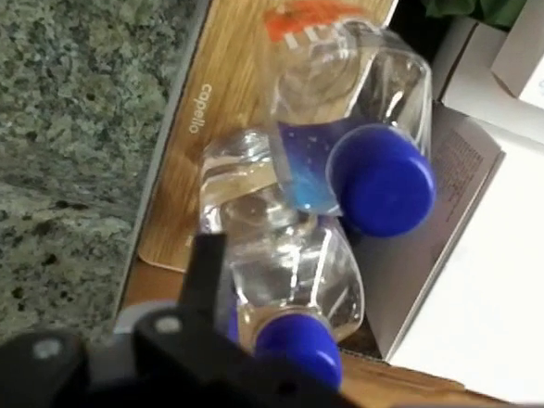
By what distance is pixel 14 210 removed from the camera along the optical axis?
17.65 inches

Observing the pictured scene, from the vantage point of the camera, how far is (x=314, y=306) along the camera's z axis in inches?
10.20

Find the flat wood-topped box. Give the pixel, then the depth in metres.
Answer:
[212,72], 0.364 metres

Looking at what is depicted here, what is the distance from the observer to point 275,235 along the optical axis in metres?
0.279

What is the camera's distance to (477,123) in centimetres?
37.6

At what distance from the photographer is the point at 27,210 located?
450 mm

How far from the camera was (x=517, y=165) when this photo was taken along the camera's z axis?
0.347 m

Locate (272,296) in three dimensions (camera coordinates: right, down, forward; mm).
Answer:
(0, 36, 263)

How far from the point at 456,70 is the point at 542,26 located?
5.7cm

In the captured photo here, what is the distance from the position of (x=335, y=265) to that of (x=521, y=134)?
0.186 meters

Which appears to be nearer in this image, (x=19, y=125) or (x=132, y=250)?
(x=132, y=250)

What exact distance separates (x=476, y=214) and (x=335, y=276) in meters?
0.124

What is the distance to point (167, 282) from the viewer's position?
40.4 centimetres

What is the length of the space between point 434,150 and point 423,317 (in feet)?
0.340

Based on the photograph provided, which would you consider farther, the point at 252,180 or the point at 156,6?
the point at 156,6

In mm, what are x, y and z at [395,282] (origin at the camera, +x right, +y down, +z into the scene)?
(73, 46, 401)

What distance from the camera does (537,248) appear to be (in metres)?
0.367

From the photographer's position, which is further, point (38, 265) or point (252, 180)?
point (38, 265)
